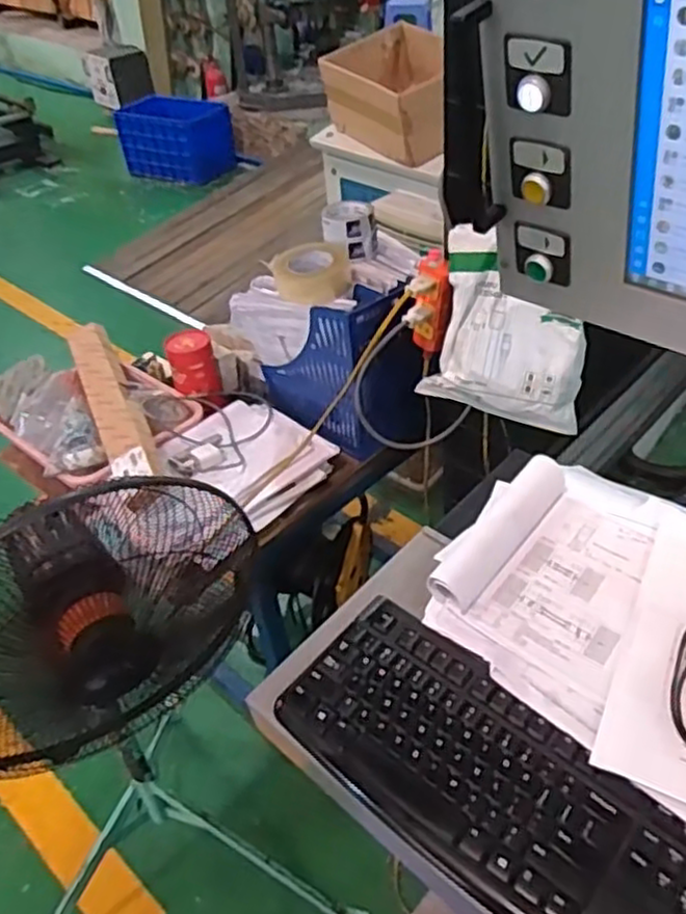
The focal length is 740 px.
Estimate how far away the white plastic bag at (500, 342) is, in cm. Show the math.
Opposite edges: (495, 231), (459, 403)
Actual size: about 24.4 cm
Apparent size = sqrt((495 - 459)^2 + (403 - 231)^2) = 176 px
Distance = focal length * actual size / apparent size = 740 * 24.4 / 176 = 102.6 cm
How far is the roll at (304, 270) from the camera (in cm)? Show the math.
Opposite edges: (268, 268), (351, 268)
Actual size: about 14.3 cm
Apparent size = 351 - 268 = 83 px
Distance = focal length * actual size / apparent size = 740 * 14.3 / 83 = 127.5 cm
